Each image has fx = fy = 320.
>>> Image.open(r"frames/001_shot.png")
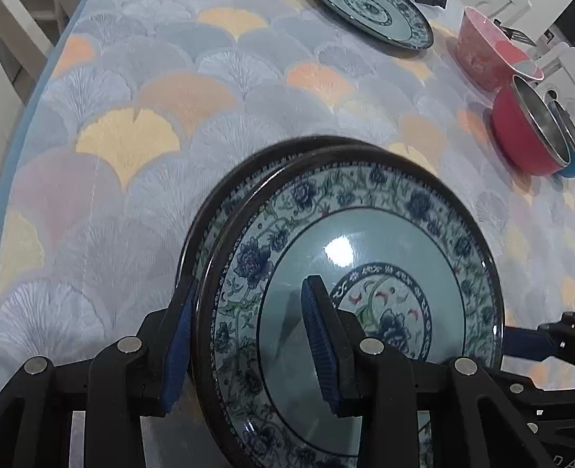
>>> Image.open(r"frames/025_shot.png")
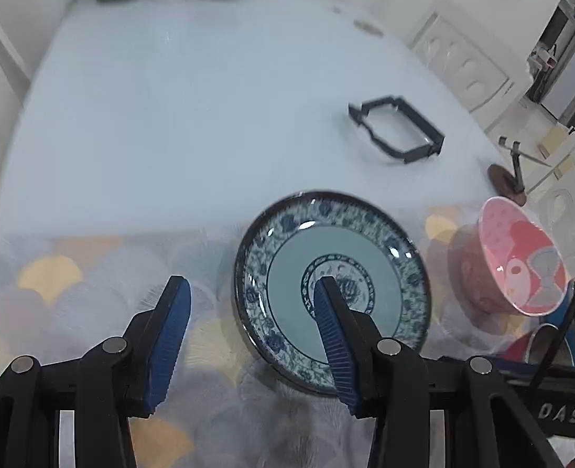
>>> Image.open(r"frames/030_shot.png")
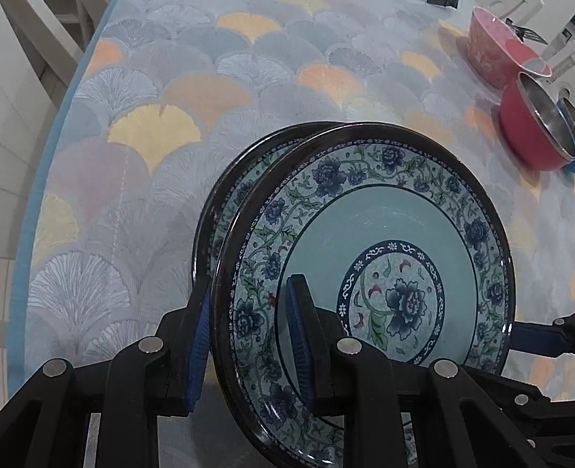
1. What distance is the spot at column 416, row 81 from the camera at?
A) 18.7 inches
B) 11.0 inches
B)
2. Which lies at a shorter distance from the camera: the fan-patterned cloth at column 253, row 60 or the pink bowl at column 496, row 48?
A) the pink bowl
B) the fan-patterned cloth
B)
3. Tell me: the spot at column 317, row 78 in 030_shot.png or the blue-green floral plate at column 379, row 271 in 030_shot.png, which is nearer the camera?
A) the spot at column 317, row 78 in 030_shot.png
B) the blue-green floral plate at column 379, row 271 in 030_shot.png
B)
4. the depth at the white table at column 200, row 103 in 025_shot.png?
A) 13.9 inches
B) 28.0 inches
A)
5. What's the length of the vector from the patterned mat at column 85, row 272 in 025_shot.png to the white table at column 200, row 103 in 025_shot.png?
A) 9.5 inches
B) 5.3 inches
A)
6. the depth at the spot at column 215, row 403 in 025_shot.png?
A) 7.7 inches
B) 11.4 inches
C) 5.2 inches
A)
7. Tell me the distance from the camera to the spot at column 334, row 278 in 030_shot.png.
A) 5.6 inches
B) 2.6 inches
A)
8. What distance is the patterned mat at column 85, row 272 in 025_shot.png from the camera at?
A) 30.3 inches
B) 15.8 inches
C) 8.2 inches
C)
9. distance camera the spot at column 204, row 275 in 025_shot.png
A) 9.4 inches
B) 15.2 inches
A)
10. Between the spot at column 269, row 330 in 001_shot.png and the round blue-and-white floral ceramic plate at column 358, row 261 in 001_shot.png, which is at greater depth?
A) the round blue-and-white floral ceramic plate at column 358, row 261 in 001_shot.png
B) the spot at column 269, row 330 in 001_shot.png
A)
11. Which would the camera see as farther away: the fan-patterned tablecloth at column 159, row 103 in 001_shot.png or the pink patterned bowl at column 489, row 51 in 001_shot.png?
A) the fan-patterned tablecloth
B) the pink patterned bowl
B)
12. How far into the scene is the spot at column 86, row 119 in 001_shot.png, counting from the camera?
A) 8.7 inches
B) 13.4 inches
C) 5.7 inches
C)
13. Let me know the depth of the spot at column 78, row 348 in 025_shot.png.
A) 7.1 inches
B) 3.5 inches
A)
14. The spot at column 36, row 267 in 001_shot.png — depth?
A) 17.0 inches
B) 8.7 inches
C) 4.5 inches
C)
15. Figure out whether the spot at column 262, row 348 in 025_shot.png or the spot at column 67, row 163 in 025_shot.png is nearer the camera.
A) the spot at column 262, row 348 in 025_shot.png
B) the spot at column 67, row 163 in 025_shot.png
A)
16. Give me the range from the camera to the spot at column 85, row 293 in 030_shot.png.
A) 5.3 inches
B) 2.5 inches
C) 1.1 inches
A)
